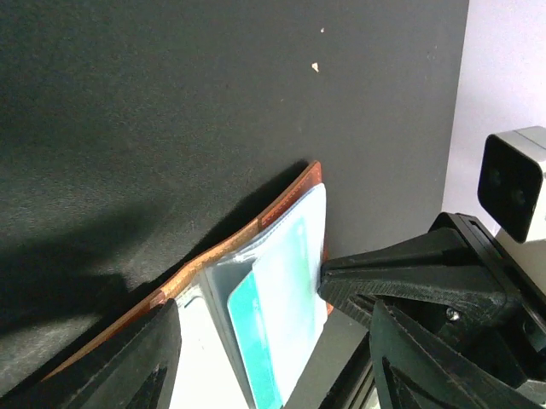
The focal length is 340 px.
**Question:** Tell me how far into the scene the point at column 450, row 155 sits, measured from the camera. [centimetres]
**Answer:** 62.8 centimetres

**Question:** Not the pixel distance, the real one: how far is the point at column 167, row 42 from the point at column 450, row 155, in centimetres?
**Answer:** 65.1 centimetres

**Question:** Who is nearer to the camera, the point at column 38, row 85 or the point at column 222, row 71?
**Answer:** the point at column 38, row 85

